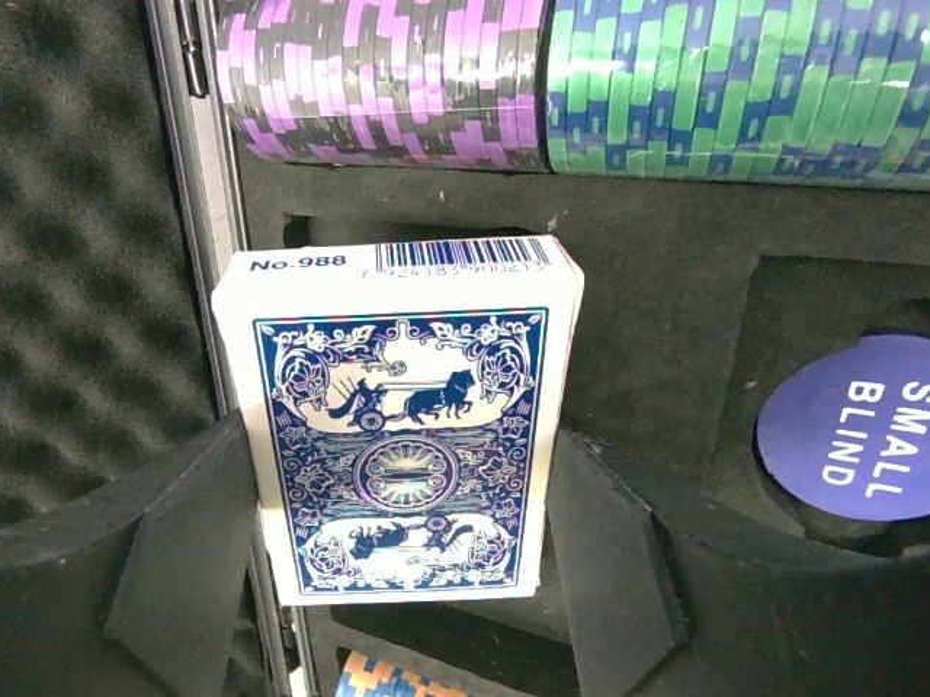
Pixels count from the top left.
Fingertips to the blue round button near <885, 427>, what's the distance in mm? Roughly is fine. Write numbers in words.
one hundred seven millimetres
